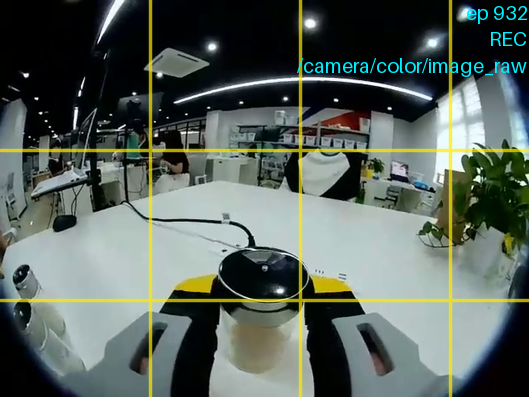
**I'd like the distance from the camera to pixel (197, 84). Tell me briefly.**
Roughly 3.60 m.

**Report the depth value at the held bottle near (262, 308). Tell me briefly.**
Roughly 0.08 m from the viewpoint.

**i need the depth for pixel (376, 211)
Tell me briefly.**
The camera is 0.63 m from pixel (376, 211).

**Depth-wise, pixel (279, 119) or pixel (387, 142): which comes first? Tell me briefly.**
Pixel (387, 142) is closer to the camera.

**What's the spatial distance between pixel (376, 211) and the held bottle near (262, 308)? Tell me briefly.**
Around 0.73 m.

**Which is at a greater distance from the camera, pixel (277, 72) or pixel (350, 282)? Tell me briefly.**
Pixel (277, 72) lies farther out.

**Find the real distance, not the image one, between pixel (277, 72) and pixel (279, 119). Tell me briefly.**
Roughly 1.68 m in a straight line.

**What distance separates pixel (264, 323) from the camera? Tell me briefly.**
About 0.08 m.

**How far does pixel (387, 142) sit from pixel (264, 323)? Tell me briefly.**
Roughly 4.99 m.

